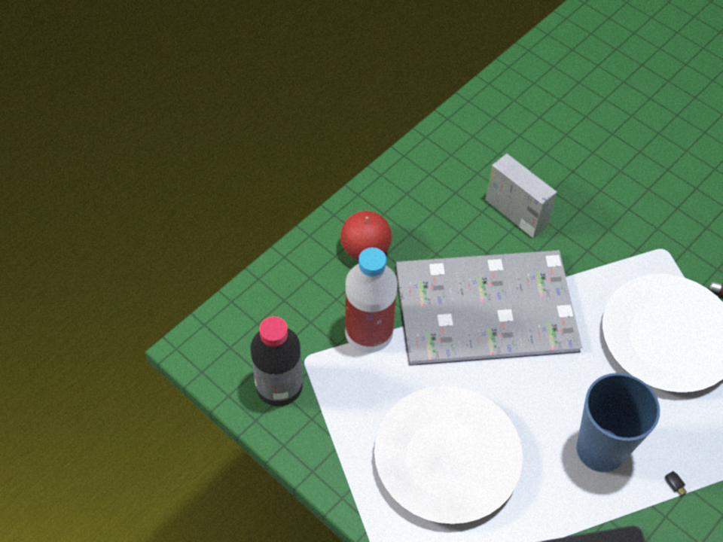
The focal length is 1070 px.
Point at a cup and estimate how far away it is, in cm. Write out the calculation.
Location: (617, 416)
Endpoints: (585, 396), (638, 445)
Span in pixels = √((638 − 585)² + (445 − 396)²) = 72 px
Actual span ≈ 7.7 cm
Depth = focal length × actual span ÷ span in pixels = 1070 × 7.7 ÷ 72 = 114.4 cm
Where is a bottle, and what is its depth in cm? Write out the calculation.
Location: (276, 363)
Endpoints: (252, 363), (301, 359)
Span in pixels = √((301 − 252)² + (363 − 359)²) = 49 px
Actual span ≈ 5.4 cm
Depth = focal length × actual span ÷ span in pixels = 1070 × 5.4 ÷ 49 = 117.9 cm
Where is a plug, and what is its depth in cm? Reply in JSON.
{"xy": [675, 482], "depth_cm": 120.8}
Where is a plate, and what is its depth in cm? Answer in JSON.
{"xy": [666, 332], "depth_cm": 132.1}
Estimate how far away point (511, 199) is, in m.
1.383
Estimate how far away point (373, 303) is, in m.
1.208
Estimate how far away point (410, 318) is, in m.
1.317
